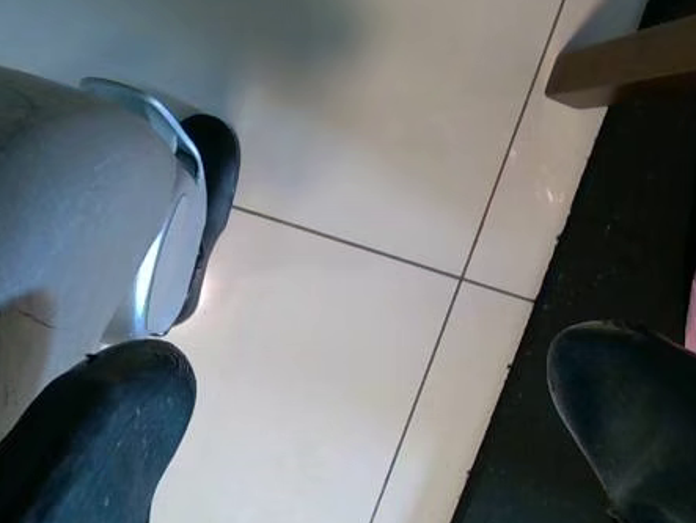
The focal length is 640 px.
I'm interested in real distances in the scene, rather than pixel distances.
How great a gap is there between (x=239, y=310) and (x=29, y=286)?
0.514 metres

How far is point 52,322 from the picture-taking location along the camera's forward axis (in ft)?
0.332

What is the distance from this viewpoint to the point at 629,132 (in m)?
0.663

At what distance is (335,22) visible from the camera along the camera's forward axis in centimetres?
56.4

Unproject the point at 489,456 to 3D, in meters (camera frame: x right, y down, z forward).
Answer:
(0.151, 0.208, 0.672)

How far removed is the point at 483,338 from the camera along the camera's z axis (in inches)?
26.22

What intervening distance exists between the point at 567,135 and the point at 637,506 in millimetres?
607

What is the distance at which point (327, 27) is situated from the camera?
563mm

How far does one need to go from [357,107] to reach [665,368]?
526 millimetres

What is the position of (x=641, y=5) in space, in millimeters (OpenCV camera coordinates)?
(281, -245, 627)

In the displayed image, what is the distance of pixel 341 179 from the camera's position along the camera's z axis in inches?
23.05

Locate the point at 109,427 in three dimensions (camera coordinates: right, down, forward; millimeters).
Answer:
(-26, 18, 67)

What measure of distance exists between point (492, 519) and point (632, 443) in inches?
26.06

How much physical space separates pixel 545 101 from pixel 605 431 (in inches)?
23.21

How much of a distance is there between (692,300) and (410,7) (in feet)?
1.312

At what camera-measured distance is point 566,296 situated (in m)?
0.668

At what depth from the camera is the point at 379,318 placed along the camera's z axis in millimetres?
641

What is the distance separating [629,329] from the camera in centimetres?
9.2
